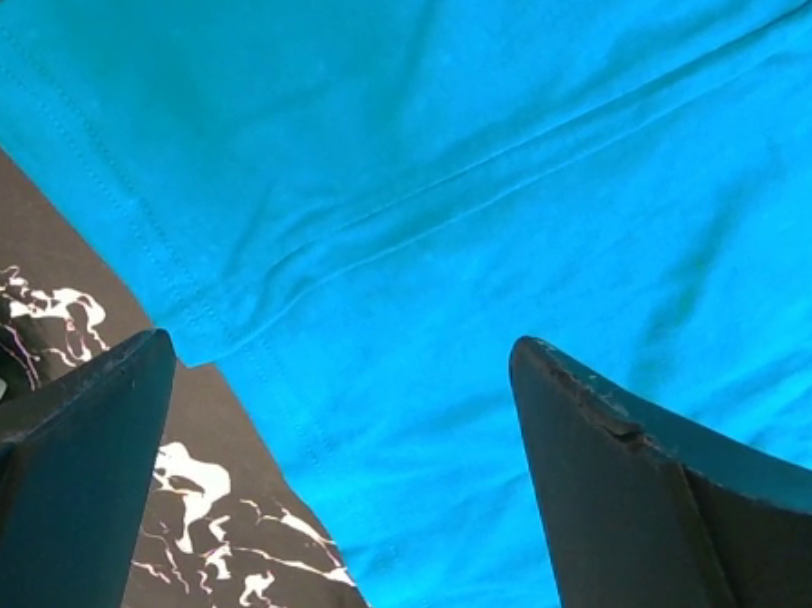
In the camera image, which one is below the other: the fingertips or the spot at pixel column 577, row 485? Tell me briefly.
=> The spot at pixel column 577, row 485 appears below the fingertips in the camera image.
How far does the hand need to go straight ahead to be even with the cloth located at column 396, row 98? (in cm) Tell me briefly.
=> Roughly 7.6 cm ahead of the tips.
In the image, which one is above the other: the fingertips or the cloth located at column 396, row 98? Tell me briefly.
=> The cloth located at column 396, row 98 appears above the fingertips in the image.
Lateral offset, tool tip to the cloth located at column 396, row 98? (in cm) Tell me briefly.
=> 1.4 cm right, roughly.
